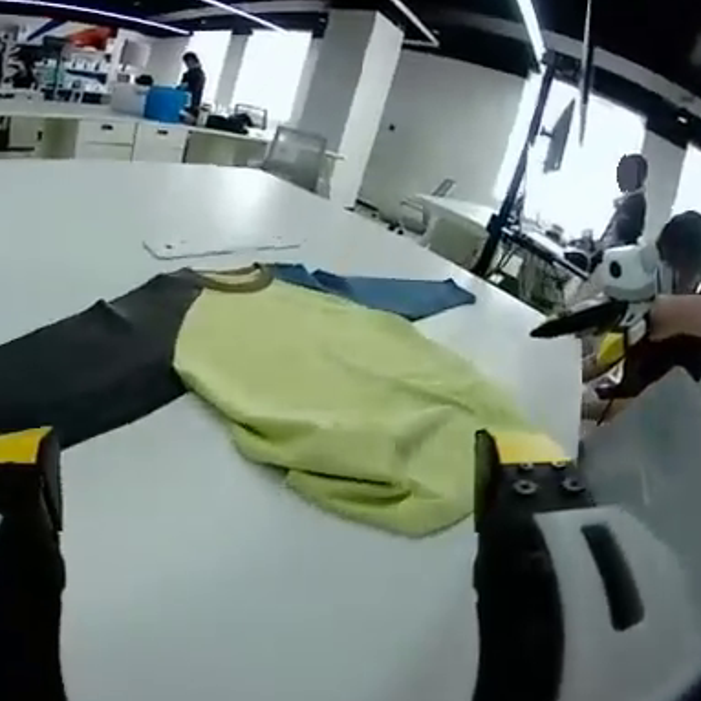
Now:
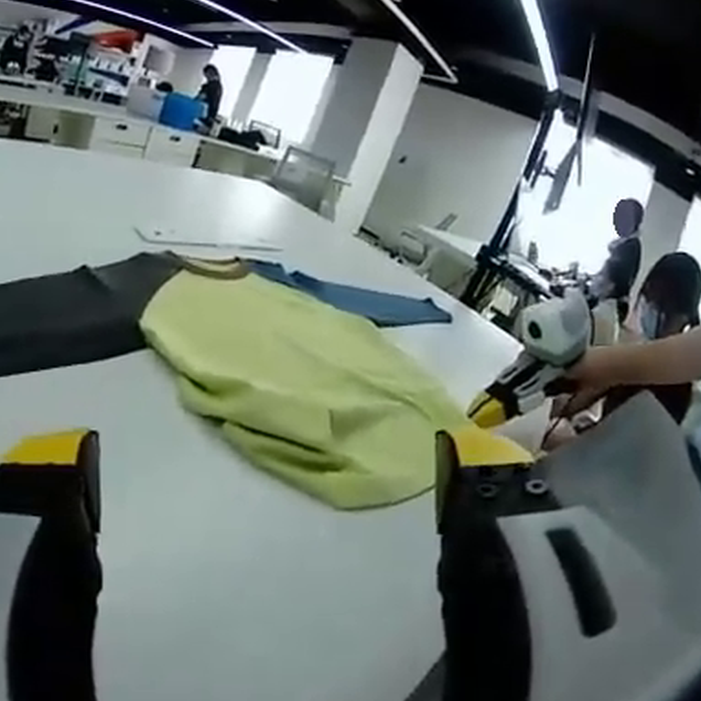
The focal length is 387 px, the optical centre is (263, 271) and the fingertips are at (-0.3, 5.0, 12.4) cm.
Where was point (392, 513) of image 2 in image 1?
[458, 530]
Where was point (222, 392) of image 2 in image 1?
[279, 435]
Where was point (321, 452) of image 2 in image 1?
[391, 486]
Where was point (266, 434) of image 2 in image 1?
[335, 477]
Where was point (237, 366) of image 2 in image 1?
[286, 400]
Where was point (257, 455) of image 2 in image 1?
[324, 498]
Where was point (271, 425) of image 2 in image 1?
[339, 466]
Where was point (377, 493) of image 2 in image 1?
[447, 515]
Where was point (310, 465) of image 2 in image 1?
[379, 500]
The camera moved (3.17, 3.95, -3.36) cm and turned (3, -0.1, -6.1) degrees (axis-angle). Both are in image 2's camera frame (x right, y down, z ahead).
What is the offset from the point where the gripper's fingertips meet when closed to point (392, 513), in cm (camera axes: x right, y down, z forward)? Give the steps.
Same point in image 1: (458, 530)
Lens distortion: too large to triangulate
Estimated depth ≈ 23.8 cm
Right of the camera ≈ 9.7 cm
Down from the camera ≈ 18.2 cm
Offset = (right, down, depth) - fingertips = (9.7, 18.2, 23.8) - (-0.3, 5.0, 12.4) = (10.0, 13.2, 11.4) cm
Would closing now pinch that exact spot? no
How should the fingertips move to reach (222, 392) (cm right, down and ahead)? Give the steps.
Same point in image 1: (279, 435)
Lens distortion: too large to triangulate
Estimated depth ≈ 29.3 cm
Right of the camera ≈ -3.3 cm
Down from the camera ≈ 9.5 cm
Offset = (right, down, depth) - fingertips = (-3.3, 9.5, 29.3) - (-0.3, 5.0, 12.4) = (-3.0, 4.5, 16.9) cm
Would closing now pinch that exact spot? no
